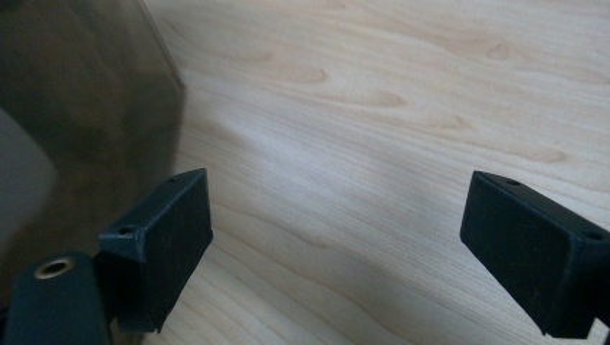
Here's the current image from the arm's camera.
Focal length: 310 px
Which sits closer to the camera, the spot at [265, 178] or the spot at [318, 23], in this frame?
Answer:
the spot at [265, 178]
Which is closer to where the photo was taken from, the spot at [154, 164] or the spot at [274, 292]?
Answer:
the spot at [274, 292]
Work out how far the spot at [540, 42] is from the camera's viewpoint. No need to be exact.
Answer:
~0.19 m
Estimate the camera's range to the spot at [163, 194]. No need to be exact.
Answer:
~0.08 m
Please report the distance between the lens and the spot at [554, 99]. No need to be exact.
Answer:
~0.17 m
Give me the direct distance from the spot at [274, 292] to the spot at [540, 42]. No need to be exact.
Answer:
~0.21 m
